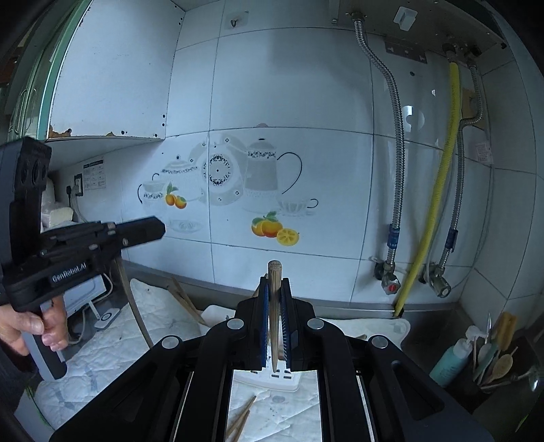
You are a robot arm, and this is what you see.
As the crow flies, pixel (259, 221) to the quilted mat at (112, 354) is 48.6 centimeters.
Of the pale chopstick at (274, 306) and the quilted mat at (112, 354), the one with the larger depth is the quilted mat.
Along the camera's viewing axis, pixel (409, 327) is 38.1 centimeters out.
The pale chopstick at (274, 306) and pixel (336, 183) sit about 31.2 centimeters from each other.
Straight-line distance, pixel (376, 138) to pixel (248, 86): 27.1 centimeters.
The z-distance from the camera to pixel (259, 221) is 42.7 centimeters.
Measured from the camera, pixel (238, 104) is 36.4 centimeters away.
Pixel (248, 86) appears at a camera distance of 34.8 centimeters.
